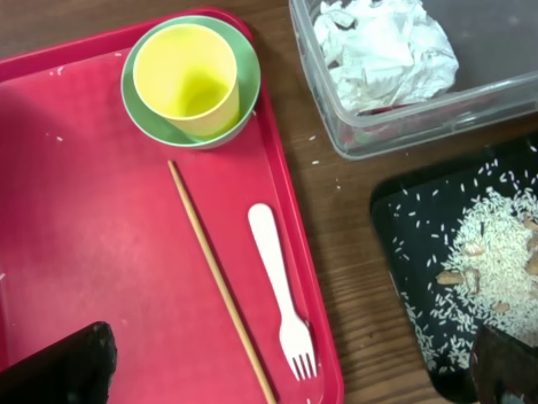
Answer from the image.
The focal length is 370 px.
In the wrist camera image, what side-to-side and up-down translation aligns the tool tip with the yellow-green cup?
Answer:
0.09 m to the left / 0.05 m up
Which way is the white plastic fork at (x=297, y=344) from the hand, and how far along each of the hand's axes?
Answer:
0.00 m to the right / 0.17 m down / 0.17 m forward
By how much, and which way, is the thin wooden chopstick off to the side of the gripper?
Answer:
0.11 m to the left
